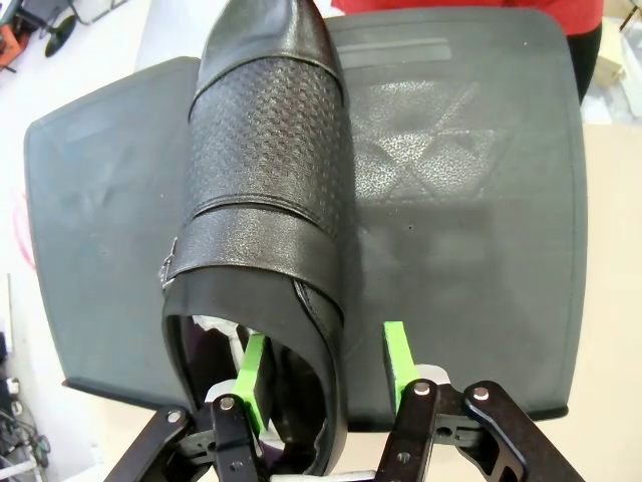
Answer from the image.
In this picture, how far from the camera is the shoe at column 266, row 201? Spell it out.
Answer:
thirteen centimetres
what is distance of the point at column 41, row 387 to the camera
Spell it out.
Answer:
one hundred fifty-four centimetres
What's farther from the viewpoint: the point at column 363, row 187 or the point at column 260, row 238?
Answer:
the point at column 363, row 187
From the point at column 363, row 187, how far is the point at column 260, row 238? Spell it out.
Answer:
nine centimetres
